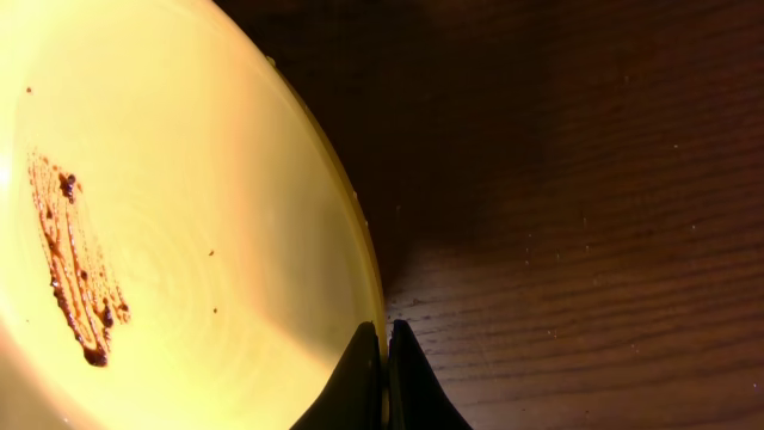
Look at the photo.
Viewed through the wrist-mounted camera, the yellow plate at column 147, row 99 is displaced vertically from the gripper's boresight by 5.5 cm up.
The lateral correction needed for the yellow plate at column 147, row 99 is to the left.
From the lens, the yellow plate at column 147, row 99 is about 10.7 cm away.
